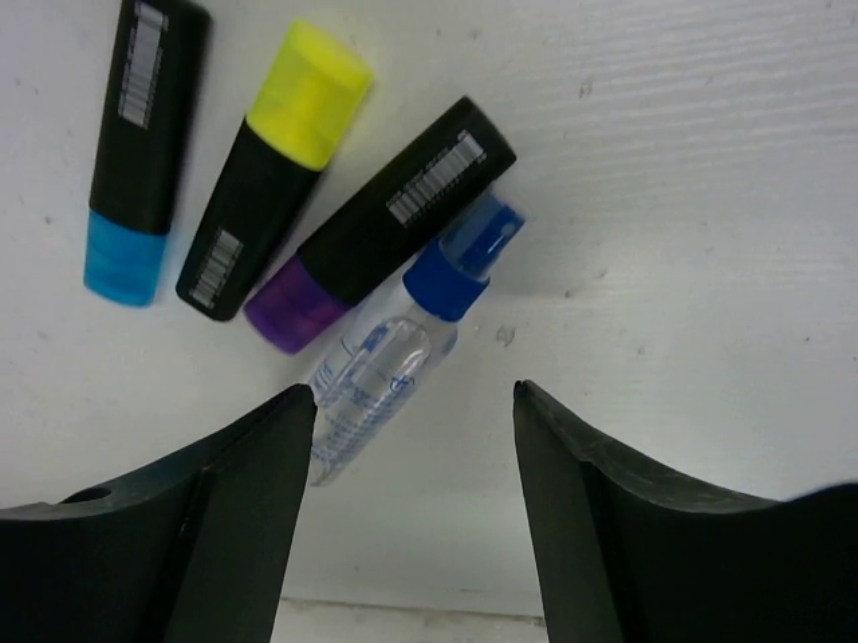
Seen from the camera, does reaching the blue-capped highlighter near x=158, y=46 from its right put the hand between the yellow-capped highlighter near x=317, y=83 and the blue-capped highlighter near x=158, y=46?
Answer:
Yes
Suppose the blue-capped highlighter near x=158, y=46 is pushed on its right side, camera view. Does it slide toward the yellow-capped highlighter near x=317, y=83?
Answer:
No
